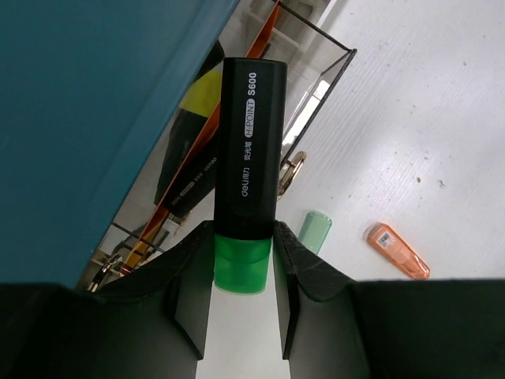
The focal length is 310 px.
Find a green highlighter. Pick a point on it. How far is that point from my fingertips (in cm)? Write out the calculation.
Where the fingertips would meet: at (242, 227), depth ≈ 14.9 cm
Green highlighter: at (253, 90), depth ≈ 11.1 cm
Ahead = object depth − fingertip depth = 11.1 − 14.9 = -3.8 cm
Right of the fingertips ≈ 0.5 cm
Down from the fingertips ≈ -5.3 cm
Distance = √(ahead² + right² + down²) = √((-3.8)² + 0.5² + (-5.3)²) = 6.5 cm
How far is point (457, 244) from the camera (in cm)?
34.8
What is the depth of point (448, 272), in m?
0.353
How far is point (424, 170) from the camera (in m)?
0.334
